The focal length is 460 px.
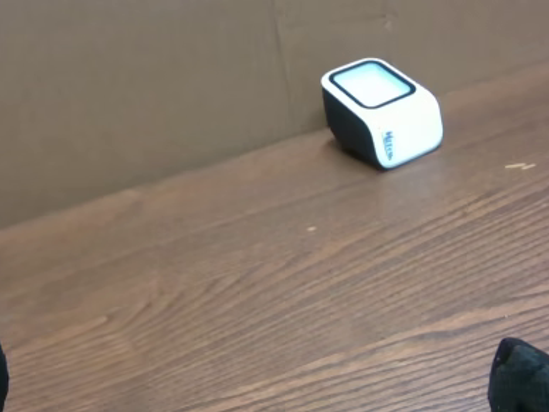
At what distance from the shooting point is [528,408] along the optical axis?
79mm

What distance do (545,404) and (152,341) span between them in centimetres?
32.1

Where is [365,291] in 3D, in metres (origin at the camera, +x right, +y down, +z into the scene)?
(0.068, 0.065, 0.358)

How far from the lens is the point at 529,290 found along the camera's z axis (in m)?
0.327

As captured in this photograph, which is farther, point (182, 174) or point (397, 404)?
point (182, 174)

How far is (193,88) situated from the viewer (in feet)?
1.954

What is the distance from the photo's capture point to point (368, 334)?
12.67 inches

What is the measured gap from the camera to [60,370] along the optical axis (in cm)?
34.9

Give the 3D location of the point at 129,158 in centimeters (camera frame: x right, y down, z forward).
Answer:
(-19.9, -6.5, 61.9)

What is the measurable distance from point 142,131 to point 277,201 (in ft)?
0.747

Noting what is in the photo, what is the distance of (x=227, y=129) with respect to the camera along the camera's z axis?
0.630m

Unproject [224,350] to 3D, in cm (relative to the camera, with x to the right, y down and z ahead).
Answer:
(-3.7, 10.4, 33.4)

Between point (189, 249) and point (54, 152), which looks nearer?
point (189, 249)

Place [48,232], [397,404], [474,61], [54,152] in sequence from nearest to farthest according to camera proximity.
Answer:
1. [397,404]
2. [48,232]
3. [54,152]
4. [474,61]

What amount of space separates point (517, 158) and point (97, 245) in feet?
1.478

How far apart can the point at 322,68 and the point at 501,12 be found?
25.7cm

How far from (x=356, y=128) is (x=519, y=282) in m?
0.238

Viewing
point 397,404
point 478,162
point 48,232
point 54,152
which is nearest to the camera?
point 397,404

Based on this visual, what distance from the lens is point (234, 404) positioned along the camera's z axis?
29.3cm

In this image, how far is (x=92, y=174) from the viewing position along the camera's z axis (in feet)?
2.027

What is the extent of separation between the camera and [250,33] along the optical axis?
57.9 centimetres

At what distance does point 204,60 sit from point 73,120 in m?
0.188

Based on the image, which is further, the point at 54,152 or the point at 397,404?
the point at 54,152
